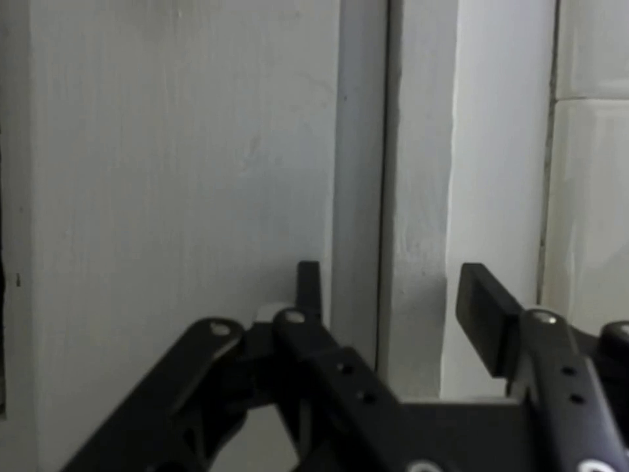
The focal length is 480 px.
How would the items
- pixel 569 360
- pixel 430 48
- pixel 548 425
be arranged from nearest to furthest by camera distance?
pixel 548 425 → pixel 569 360 → pixel 430 48

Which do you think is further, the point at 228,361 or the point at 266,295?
the point at 266,295

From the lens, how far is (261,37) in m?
0.168

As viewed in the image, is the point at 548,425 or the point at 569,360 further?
the point at 569,360

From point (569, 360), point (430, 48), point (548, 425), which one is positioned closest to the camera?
point (548, 425)

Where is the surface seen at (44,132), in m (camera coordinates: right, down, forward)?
(-0.098, -0.038, 0.172)

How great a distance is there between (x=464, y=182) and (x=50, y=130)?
0.510 ft

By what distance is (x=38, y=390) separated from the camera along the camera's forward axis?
18.1 cm

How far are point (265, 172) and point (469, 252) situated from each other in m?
0.086

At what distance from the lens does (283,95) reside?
6.67 inches

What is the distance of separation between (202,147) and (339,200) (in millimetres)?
55

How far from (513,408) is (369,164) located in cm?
11.2

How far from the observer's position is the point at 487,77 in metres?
0.185

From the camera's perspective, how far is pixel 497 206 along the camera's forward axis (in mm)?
189

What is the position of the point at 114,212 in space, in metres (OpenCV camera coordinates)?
(-0.073, -0.009, 0.174)

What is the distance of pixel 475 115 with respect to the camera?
18.6cm

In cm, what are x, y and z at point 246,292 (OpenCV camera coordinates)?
(-2.5, 2.1, 17.6)

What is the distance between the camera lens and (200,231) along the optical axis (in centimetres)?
17.4

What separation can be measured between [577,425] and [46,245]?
0.173 metres

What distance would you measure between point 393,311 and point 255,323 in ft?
0.191

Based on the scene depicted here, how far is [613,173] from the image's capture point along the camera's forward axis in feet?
0.598

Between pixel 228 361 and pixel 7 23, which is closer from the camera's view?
pixel 228 361

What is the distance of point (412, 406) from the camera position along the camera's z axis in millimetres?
94
